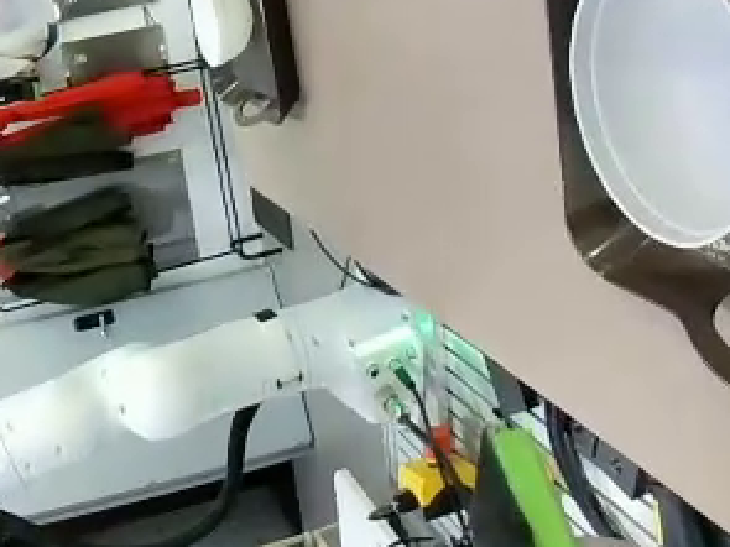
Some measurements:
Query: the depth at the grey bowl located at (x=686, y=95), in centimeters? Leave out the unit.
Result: 37.3
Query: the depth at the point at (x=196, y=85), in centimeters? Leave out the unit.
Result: 430.3
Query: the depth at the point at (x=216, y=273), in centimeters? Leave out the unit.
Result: 470.7
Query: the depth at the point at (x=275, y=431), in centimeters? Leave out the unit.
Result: 488.2
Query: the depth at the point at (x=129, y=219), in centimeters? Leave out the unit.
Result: 434.8
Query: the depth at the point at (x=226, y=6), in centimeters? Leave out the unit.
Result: 92.7
